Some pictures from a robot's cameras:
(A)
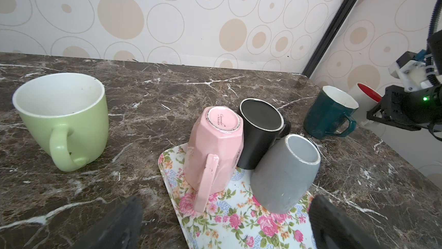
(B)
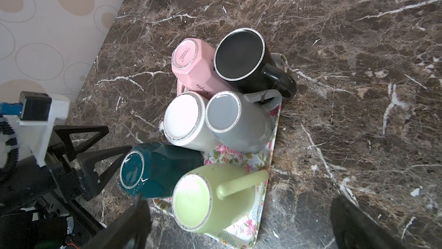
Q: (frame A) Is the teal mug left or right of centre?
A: Right
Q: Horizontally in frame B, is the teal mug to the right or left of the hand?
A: Left
